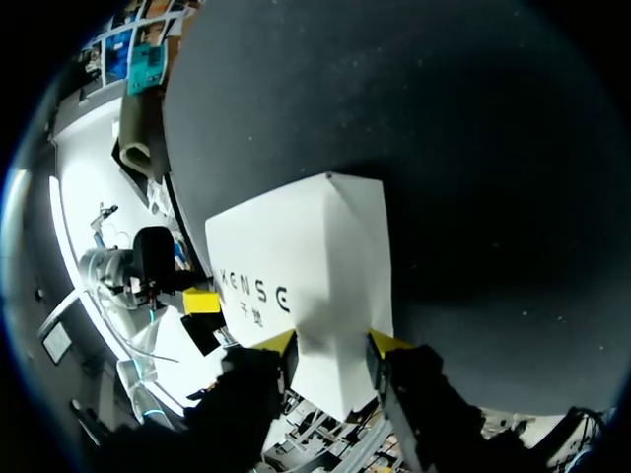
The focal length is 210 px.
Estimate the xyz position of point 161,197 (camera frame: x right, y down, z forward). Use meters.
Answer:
(-1.428, -0.460, 1.287)

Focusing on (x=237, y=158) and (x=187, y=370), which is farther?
(x=187, y=370)

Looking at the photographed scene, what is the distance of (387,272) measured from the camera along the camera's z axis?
0.122 m

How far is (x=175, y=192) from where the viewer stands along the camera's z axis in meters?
0.981

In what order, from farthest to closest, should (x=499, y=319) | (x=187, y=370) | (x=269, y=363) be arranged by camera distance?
1. (x=187, y=370)
2. (x=499, y=319)
3. (x=269, y=363)

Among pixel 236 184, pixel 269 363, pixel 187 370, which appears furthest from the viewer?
pixel 187 370

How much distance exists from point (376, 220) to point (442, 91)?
0.080m

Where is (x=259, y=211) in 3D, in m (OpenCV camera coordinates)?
(-0.044, -0.025, 0.124)

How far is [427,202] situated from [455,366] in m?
0.141

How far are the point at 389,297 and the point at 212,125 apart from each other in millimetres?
309

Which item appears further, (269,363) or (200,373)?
(200,373)

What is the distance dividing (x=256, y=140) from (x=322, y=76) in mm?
98

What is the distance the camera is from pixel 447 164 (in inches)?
3.36

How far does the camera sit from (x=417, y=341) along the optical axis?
0.501ft

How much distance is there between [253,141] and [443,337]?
24.5cm

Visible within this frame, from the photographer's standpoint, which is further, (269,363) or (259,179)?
(259,179)

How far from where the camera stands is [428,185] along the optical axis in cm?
9.8

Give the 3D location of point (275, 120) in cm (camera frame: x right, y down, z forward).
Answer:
(-4.5, -11.1, 14.6)

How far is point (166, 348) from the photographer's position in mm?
2202

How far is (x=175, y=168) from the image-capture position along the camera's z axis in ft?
1.593

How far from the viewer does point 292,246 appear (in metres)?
0.107

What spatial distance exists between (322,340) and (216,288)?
0.643 ft

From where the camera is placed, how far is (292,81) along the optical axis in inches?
4.56
